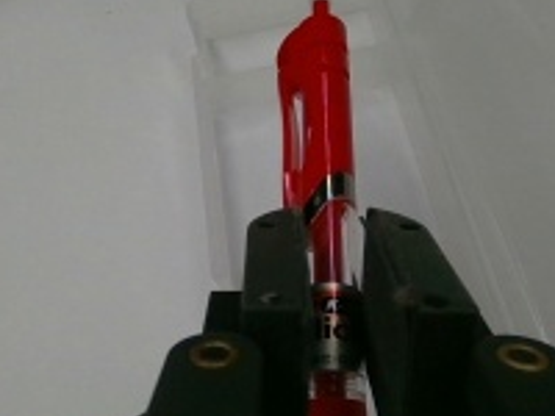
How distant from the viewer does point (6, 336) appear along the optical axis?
0.19 meters

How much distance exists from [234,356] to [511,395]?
30 millimetres

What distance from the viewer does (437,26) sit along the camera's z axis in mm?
218

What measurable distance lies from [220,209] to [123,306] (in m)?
0.04

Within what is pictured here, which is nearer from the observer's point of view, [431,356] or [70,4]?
[431,356]

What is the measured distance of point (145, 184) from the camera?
21.0cm

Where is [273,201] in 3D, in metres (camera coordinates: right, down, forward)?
(-0.001, -0.002, 0.200)

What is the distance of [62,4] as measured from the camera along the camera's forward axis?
10.47 inches

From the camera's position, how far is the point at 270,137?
214 millimetres

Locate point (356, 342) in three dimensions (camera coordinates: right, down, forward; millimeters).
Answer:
(12, 20, 88)

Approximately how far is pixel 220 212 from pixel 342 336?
0.12 m

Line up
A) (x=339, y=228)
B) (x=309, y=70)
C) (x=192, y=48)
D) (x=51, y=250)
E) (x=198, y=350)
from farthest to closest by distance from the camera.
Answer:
(x=192, y=48) > (x=51, y=250) > (x=309, y=70) > (x=339, y=228) > (x=198, y=350)

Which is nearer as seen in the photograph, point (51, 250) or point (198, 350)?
point (198, 350)

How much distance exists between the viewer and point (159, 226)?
20.0 centimetres

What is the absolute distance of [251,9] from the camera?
0.789 feet

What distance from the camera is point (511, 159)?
0.601ft

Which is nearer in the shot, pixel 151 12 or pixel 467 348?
pixel 467 348

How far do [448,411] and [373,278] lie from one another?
0.02 meters

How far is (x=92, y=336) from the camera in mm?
183

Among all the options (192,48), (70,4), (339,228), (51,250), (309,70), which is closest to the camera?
(339,228)

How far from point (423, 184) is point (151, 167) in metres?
0.09

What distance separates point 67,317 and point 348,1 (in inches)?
6.36

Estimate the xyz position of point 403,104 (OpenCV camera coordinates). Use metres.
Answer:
(0.045, -0.037, 0.214)
